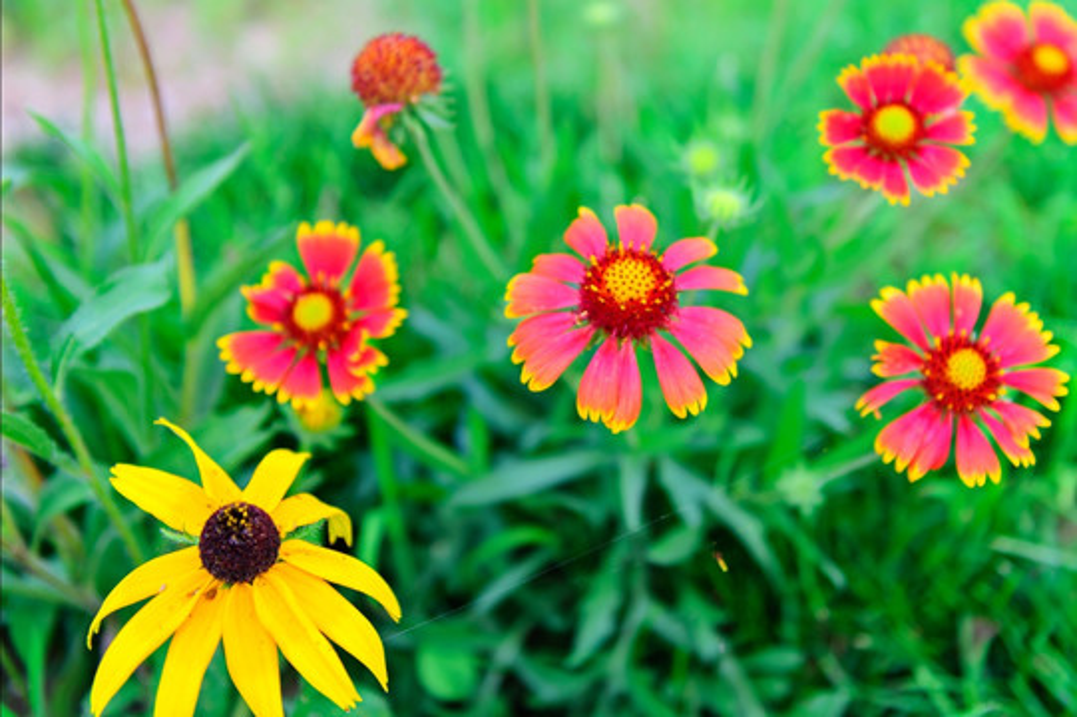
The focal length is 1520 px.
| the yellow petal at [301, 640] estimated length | 0.037 meters |
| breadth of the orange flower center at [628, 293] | 0.024 meters |
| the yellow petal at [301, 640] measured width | 0.010 meters |
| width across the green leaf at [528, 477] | 0.011 meters |
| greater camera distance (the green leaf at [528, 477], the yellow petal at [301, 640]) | the green leaf |
